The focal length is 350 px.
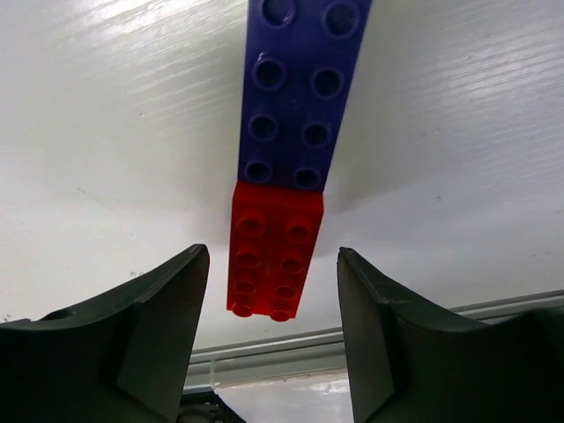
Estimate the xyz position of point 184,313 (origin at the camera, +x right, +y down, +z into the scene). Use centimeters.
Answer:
(-3.2, 3.3, 11.4)

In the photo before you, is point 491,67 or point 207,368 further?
point 207,368

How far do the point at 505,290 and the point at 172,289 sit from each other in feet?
0.605

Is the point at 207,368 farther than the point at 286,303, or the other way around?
the point at 207,368

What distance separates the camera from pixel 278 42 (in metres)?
0.086

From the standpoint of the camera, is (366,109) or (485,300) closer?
(366,109)

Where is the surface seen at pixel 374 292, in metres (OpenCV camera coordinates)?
(0.024, 0.020, 0.091)

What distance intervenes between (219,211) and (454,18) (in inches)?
4.77

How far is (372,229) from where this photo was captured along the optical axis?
171mm

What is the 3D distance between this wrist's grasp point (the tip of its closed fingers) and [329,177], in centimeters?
4.3

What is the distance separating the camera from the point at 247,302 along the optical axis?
0.143 metres

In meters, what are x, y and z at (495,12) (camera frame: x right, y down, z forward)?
(0.069, -0.065, 0.111)

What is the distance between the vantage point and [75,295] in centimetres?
21.8

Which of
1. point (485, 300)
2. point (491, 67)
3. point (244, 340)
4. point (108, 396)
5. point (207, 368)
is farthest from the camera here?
point (207, 368)

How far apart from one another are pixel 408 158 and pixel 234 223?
0.079m

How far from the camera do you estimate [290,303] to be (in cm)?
14.3

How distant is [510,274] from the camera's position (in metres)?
0.186

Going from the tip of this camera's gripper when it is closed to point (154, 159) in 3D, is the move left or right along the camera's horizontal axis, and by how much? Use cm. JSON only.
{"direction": "left", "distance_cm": 5.0}

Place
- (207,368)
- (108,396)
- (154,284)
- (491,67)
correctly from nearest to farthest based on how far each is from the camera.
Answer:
(108,396) → (154,284) → (491,67) → (207,368)

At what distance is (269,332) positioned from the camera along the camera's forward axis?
0.762 ft

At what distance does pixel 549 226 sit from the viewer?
0.164 metres

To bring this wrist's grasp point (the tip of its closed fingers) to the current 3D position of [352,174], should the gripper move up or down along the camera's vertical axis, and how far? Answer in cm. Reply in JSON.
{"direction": "up", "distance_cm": 3.4}

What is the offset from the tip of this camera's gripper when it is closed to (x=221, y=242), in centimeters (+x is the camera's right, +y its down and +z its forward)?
(-2.6, -0.2, 3.2)

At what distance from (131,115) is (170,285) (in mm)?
77

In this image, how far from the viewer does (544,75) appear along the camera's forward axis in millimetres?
122

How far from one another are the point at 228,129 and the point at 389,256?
0.104 metres

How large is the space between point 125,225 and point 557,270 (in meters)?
0.228
